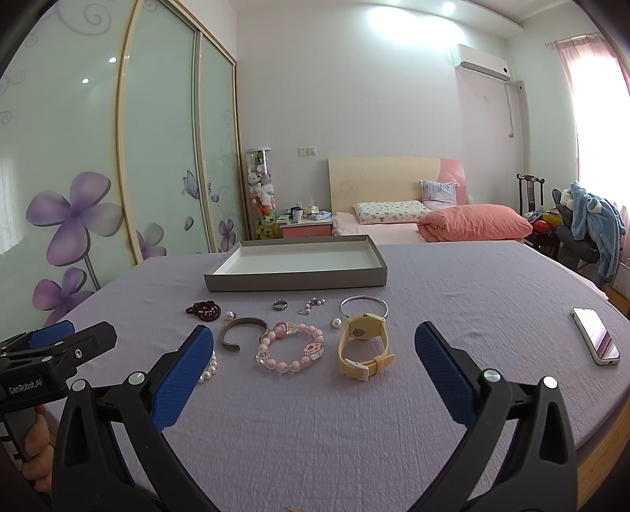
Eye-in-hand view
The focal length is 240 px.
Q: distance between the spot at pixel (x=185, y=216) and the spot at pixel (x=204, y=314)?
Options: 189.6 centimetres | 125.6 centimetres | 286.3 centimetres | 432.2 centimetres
125.6 centimetres
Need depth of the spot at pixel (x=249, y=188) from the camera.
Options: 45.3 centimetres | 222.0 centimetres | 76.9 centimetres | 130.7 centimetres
222.0 centimetres
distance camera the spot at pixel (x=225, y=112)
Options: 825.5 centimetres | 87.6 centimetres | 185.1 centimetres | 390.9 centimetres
185.1 centimetres
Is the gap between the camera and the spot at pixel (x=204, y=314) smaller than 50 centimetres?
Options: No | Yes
Yes
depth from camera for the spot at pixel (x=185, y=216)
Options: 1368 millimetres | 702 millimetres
1368 millimetres
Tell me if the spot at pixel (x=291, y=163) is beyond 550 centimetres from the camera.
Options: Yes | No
No
